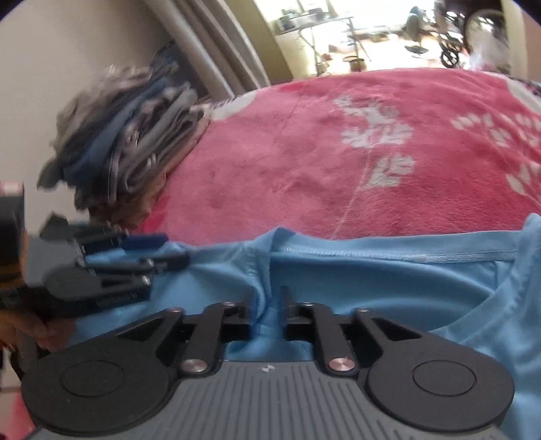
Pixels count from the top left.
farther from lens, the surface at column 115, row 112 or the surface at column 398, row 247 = surface at column 115, row 112
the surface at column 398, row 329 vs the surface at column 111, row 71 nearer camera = surface at column 398, row 329
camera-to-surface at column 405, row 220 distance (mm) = 159
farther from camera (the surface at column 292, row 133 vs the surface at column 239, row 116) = surface at column 239, row 116
